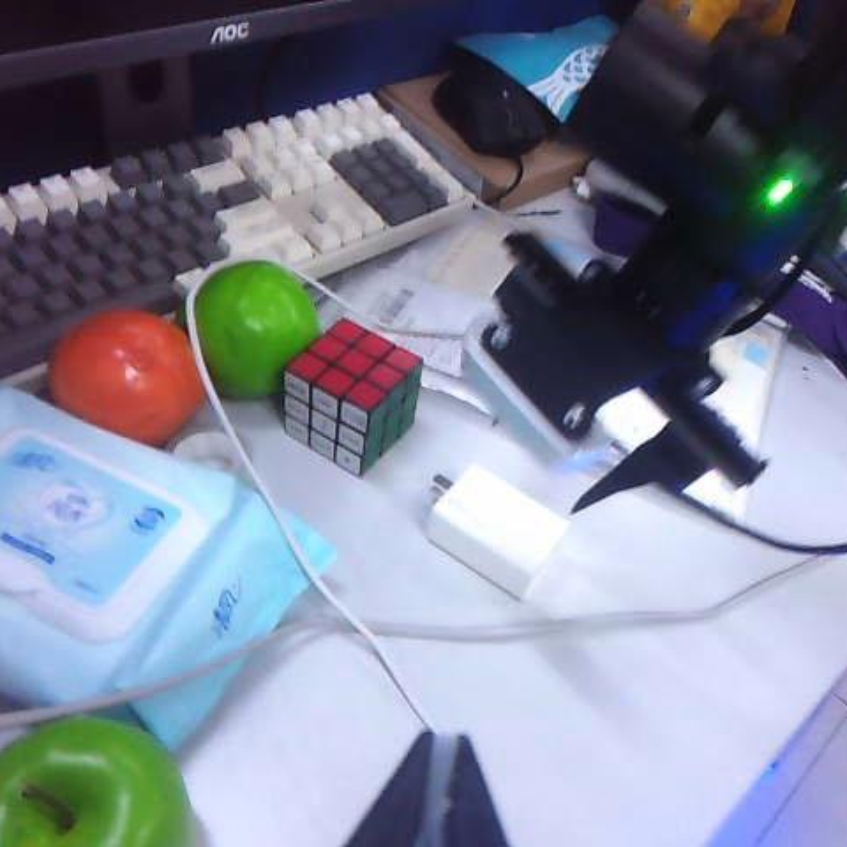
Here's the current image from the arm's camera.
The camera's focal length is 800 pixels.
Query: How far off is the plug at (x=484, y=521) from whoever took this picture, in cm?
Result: roughly 44.5 centimeters
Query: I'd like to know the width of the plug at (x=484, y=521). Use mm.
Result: roughly 70 millimeters
